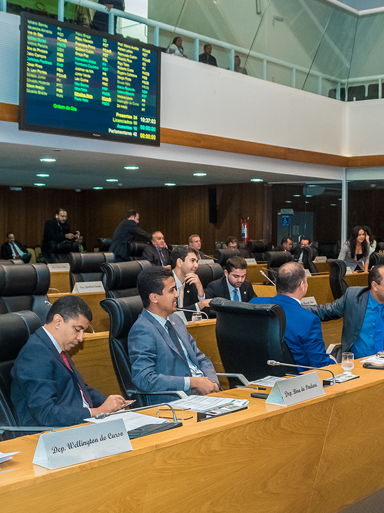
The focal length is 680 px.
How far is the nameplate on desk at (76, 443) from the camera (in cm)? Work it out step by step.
Opposite edges: (32, 460), (130, 440)
Physical size ≈ 28.1 cm
Apparent size = sqrt((130 - 32)^2 + (460 - 440)^2) = 100 px
Depth = focal length * physical size / apparent size = 680 * 28.1 / 100 = 191.1 cm
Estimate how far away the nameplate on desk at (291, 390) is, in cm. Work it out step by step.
Opposite edges: (265, 401), (322, 383)
Physical size ≈ 23.5 cm
Apparent size = sqrt((322 - 265)^2 + (401 - 383)^2) = 60 px
Depth = focal length * physical size / apparent size = 680 * 23.5 / 60 = 266.3 cm
